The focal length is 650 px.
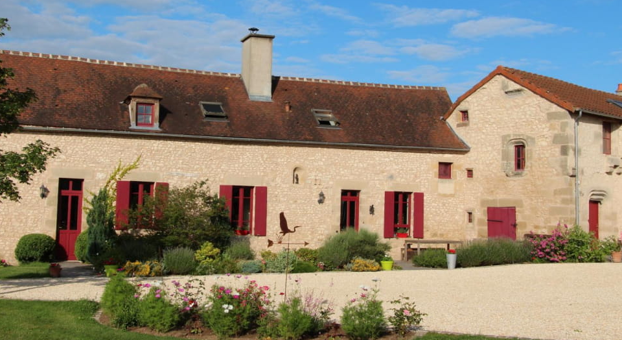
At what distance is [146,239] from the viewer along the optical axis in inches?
638

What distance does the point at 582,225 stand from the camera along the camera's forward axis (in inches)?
705

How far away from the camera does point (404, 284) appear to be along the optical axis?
13119mm

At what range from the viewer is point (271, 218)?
18.9 metres

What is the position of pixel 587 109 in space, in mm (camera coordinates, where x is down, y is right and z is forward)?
(-1672, 7709, 18133)

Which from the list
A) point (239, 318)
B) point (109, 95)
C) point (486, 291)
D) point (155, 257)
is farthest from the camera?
point (109, 95)

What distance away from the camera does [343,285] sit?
13.0 meters

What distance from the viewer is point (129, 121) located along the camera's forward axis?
18.1 m

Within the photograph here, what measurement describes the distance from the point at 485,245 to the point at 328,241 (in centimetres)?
412

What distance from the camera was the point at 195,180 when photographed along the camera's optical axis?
60.2 feet

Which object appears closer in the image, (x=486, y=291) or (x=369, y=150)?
(x=486, y=291)

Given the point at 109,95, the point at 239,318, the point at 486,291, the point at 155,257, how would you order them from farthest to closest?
the point at 109,95, the point at 155,257, the point at 486,291, the point at 239,318

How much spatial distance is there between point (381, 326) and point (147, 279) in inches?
246

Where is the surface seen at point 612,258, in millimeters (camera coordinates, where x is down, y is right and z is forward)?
(2337, 7971, 17181)

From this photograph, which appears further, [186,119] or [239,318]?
[186,119]

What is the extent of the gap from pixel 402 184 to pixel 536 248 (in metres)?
4.60

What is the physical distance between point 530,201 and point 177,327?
43.2ft

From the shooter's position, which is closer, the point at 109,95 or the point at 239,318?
the point at 239,318

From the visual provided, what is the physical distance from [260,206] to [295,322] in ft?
34.9

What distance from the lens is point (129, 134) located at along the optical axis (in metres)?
17.8

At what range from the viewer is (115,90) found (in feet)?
62.5

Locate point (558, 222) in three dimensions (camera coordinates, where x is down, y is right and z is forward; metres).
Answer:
(1.46, 6.93, 18.22)

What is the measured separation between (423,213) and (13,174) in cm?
1270
